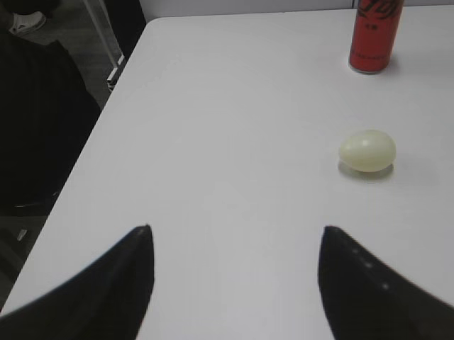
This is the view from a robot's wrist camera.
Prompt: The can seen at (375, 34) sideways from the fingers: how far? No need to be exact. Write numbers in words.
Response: One hundred eighty-three millimetres right.

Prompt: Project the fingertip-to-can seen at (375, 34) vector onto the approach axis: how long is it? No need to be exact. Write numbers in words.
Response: Three hundred seventy-one millimetres.

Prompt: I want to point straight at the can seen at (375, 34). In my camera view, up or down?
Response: Up.

